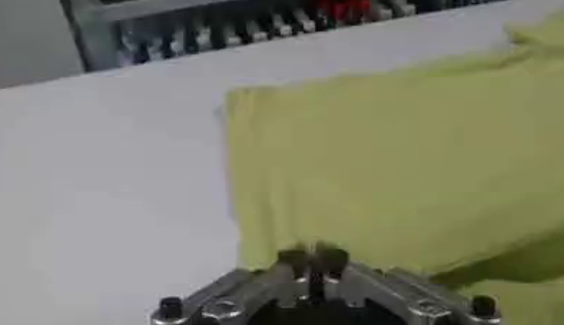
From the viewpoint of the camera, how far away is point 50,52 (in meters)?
1.79

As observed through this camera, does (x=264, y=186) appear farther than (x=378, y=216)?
Yes

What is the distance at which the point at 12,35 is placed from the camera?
174.0 cm

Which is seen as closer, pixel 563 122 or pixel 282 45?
pixel 563 122

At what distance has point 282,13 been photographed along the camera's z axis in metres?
1.43

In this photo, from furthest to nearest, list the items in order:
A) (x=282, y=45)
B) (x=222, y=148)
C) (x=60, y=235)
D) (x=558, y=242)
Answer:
(x=282, y=45)
(x=222, y=148)
(x=60, y=235)
(x=558, y=242)

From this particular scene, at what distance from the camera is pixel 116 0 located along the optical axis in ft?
3.88

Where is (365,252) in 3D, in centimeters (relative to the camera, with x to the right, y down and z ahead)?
(4.5, 4.8, 25.4)

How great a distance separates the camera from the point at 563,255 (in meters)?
0.24

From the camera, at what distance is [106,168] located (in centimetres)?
36.9

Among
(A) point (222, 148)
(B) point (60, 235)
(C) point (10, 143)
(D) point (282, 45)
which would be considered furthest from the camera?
(D) point (282, 45)

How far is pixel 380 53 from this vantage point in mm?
488

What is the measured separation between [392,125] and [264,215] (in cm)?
13.5

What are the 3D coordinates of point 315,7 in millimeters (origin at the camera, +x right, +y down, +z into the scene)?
(101, -465, 1398)

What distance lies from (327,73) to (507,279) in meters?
0.28

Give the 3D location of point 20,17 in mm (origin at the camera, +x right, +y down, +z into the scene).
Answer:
(-964, -534, 1712)

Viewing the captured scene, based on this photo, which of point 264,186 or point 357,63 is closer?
point 264,186

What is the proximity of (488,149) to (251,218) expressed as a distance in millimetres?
167

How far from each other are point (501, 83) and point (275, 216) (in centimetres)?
23.7

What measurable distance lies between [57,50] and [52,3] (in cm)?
17.9

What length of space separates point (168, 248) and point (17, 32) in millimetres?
1804

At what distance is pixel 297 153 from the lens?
34.9 cm

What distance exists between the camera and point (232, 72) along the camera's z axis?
501 mm
